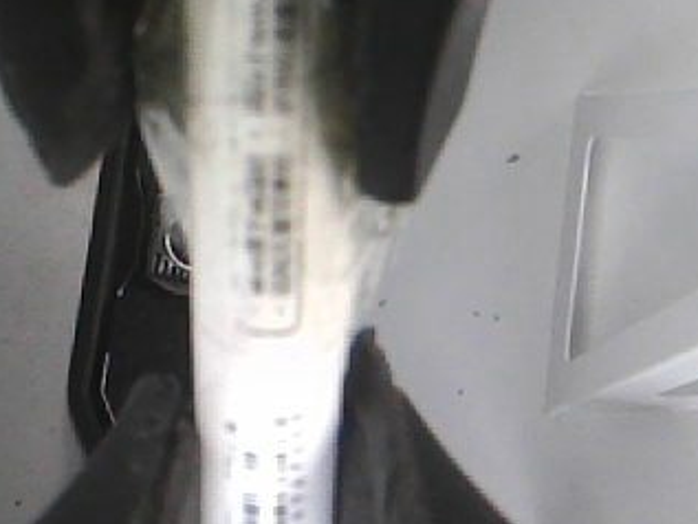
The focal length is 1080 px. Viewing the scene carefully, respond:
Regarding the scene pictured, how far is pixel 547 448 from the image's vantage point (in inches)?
21.33

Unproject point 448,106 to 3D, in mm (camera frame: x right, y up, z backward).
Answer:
(8, 12, -87)

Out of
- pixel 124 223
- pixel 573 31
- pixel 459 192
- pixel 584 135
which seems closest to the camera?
pixel 584 135

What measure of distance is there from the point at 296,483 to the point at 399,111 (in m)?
0.04

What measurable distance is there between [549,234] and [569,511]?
0.14m

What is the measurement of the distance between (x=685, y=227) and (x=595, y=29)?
0.14 meters

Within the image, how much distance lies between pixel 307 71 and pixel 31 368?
0.96 metres

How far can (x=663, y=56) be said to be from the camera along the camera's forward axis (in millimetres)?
510

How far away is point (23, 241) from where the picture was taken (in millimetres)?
991

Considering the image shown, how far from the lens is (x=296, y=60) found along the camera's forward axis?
84 mm

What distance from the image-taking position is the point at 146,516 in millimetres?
85

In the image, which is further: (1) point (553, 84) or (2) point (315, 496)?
(1) point (553, 84)

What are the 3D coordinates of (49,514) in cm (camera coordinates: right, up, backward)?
(-2.4, -2.0, -8.6)

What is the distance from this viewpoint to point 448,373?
2.008 ft

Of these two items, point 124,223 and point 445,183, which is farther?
point 124,223

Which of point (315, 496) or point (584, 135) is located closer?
point (315, 496)

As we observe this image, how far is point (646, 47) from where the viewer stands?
0.52m

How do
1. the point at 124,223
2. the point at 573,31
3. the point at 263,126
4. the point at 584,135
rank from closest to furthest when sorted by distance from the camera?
the point at 263,126, the point at 584,135, the point at 573,31, the point at 124,223

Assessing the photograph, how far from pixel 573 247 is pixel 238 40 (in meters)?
0.46

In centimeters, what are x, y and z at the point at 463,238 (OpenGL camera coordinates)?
(6.4, 1.3, -61.5)

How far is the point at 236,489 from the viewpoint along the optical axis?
103 mm

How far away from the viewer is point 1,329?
3.230ft
